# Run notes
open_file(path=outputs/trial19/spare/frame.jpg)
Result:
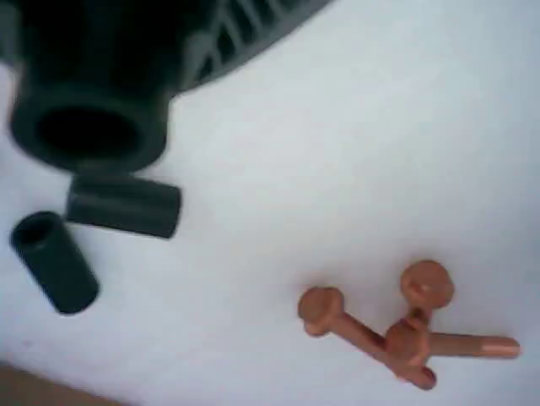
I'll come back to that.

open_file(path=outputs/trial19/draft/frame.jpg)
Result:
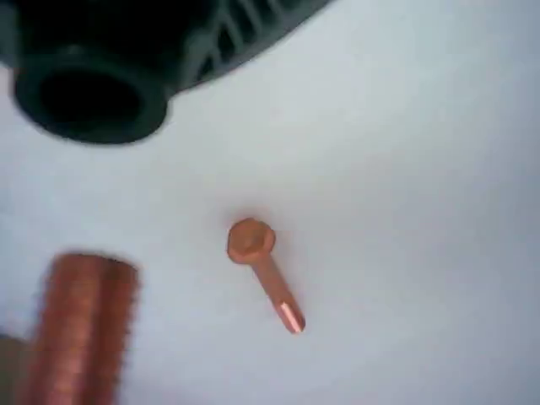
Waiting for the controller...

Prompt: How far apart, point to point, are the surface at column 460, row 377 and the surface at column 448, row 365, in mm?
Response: 9 millimetres or so.

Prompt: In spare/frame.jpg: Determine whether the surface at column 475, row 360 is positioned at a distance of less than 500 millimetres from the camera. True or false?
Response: True

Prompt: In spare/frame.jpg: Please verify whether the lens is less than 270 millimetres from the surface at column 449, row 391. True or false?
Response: True

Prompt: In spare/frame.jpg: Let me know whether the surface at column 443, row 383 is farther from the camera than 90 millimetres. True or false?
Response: True

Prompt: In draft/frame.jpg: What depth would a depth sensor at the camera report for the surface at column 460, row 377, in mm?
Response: Close to 232 millimetres.

